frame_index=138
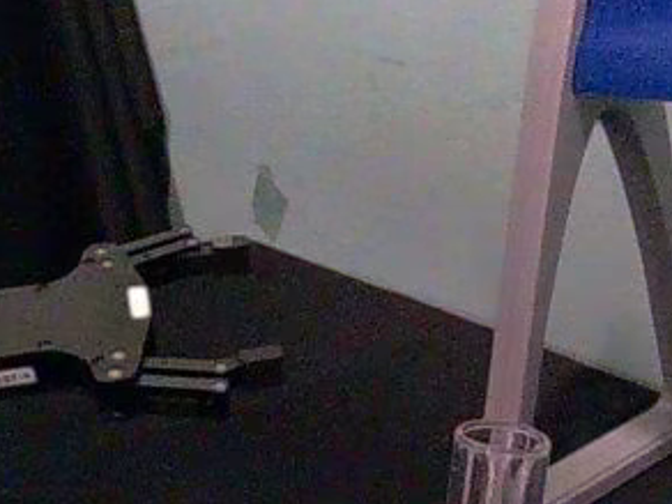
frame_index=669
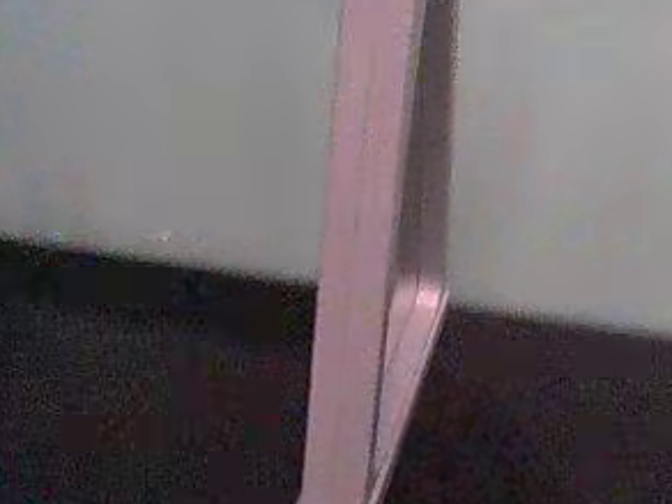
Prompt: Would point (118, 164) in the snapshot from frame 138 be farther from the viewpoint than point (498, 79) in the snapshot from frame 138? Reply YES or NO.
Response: YES

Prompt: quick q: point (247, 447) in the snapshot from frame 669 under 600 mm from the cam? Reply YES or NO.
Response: YES

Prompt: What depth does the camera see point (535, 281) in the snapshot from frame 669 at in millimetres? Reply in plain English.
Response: I'd say 426 mm.

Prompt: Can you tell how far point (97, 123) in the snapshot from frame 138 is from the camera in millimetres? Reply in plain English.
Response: The camera is 988 mm from point (97, 123) in the snapshot from frame 138.

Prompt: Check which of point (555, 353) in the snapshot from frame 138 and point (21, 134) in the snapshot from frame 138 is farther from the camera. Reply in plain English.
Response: The more distant is point (21, 134) in the snapshot from frame 138.

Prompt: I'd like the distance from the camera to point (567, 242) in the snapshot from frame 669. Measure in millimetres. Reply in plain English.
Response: About 415 mm.

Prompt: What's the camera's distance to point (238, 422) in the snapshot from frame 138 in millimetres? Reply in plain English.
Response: Estimated at 560 mm.

